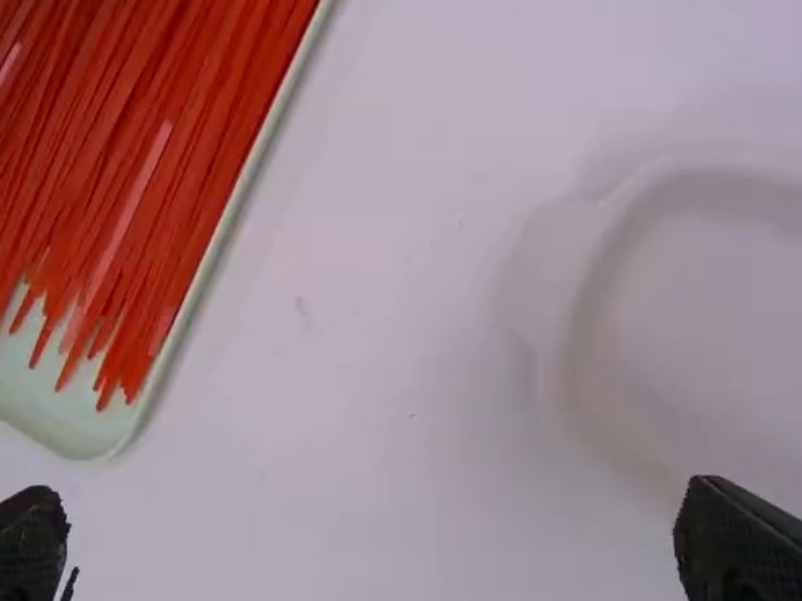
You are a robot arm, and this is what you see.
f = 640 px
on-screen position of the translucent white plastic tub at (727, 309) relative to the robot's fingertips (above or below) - above
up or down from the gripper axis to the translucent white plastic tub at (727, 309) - down
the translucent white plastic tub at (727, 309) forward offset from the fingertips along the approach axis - 6.7 inches
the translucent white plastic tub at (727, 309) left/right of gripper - right
